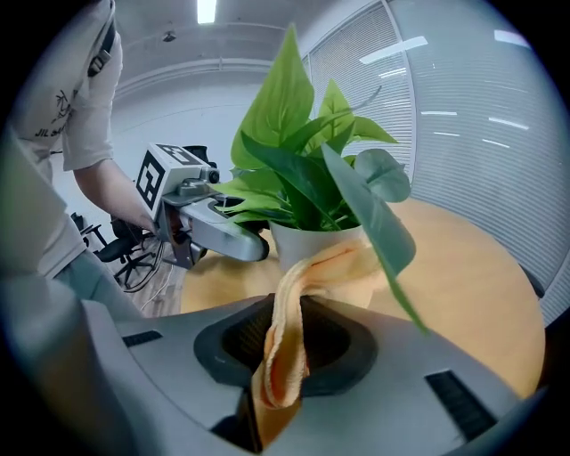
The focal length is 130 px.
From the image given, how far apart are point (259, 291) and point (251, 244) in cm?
8.3

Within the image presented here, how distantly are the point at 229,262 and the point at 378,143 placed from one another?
1.165 meters

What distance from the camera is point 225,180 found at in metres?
2.273

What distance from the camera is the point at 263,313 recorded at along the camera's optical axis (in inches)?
3.41

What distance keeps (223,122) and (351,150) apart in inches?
87.62

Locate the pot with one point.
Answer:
[312,239]

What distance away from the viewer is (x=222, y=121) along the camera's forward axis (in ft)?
6.152

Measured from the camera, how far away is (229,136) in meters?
2.010

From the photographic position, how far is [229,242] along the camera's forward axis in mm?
121

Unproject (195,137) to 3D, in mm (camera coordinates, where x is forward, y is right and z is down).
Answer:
(1844, -1619, -1596)

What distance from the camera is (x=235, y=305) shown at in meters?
0.083

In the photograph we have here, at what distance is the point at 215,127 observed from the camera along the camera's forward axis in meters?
1.887

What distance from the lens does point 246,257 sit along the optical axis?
0.121 m

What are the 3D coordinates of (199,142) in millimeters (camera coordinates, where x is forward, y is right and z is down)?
(1900, -1559, -1504)

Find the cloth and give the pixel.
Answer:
[285, 347]
